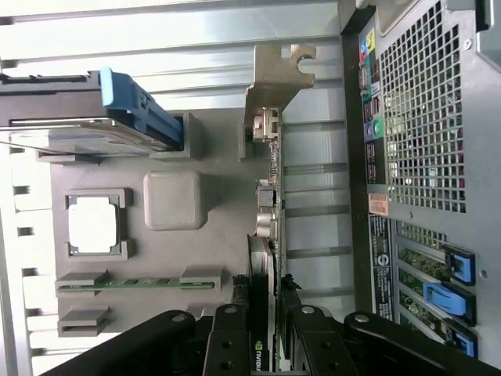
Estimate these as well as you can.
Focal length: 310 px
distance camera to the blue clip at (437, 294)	0.17 meters
